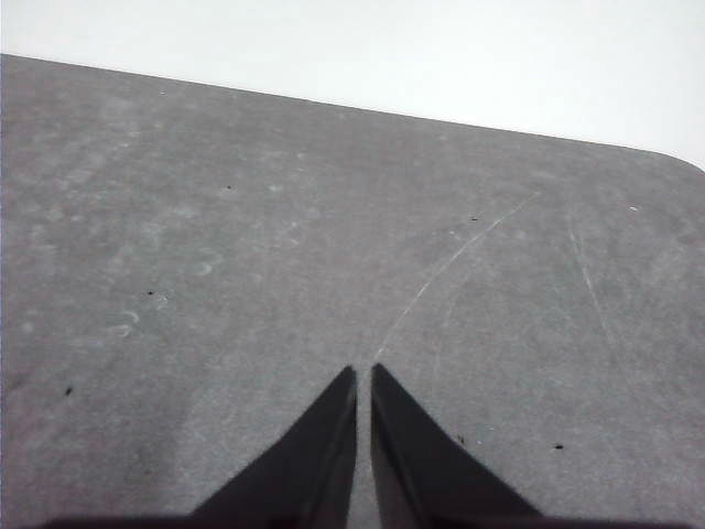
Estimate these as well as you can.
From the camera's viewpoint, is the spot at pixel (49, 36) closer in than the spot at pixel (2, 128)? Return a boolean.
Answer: False
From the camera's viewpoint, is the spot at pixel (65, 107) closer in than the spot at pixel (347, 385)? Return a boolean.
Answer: False
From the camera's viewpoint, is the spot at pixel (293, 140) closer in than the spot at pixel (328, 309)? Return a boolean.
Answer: False
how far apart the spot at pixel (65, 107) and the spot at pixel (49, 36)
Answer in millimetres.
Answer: I'd say 176mm.
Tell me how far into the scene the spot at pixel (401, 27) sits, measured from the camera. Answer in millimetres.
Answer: Estimated at 614mm.
